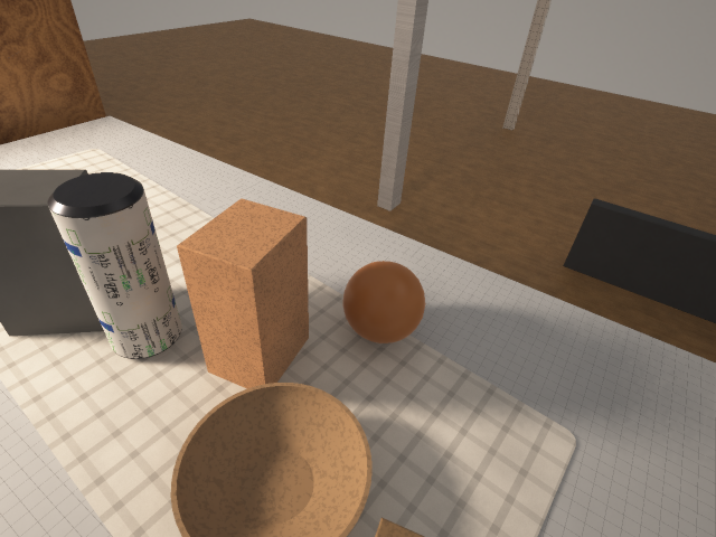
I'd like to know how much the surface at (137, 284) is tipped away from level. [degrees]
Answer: 90 degrees
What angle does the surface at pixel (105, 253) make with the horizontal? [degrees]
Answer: 90 degrees
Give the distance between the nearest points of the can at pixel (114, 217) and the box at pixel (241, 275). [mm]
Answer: 39 mm
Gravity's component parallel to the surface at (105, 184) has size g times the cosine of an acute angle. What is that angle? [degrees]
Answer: 90 degrees
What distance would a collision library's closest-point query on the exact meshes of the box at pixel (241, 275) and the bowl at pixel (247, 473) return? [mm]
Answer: 9 mm
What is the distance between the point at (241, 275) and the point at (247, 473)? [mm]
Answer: 125 mm
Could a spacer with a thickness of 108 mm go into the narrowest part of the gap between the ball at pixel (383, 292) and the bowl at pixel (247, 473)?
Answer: no
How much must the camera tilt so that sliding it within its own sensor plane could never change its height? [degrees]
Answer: 52 degrees
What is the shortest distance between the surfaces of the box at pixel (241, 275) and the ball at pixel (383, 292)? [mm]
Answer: 28 mm
